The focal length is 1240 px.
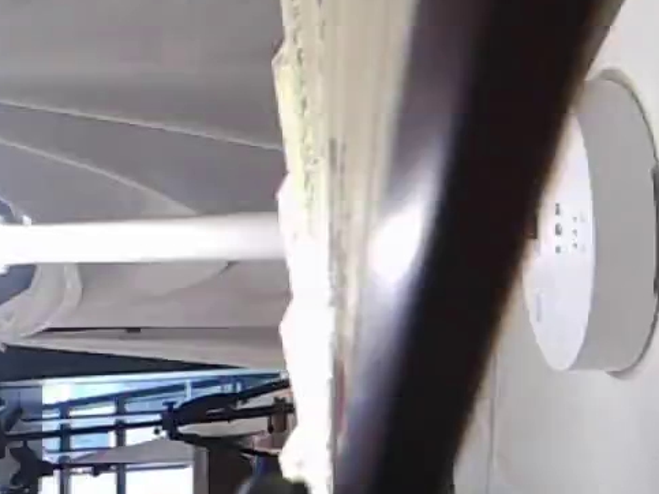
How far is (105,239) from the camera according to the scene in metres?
0.626

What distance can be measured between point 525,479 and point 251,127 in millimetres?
1439

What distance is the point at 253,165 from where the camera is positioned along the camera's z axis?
2263 mm

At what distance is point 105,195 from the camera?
233.8cm

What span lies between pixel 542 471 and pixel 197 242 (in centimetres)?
29.6

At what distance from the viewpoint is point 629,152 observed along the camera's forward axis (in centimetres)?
55.6

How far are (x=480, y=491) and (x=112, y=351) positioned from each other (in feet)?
7.755

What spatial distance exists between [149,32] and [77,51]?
134 mm

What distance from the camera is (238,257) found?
644 millimetres

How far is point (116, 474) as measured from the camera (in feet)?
16.658

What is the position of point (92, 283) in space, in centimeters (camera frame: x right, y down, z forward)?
(-56.7, 8.7, 296.7)

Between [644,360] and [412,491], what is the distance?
0.523m

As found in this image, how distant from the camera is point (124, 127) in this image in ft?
7.199

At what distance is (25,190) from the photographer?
2.326 meters

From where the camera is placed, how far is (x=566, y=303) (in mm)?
587

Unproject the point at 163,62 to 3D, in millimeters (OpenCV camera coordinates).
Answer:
(-271, -301, 2026)

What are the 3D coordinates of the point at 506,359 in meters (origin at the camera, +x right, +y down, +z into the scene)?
(0.126, 0.080, 0.873)
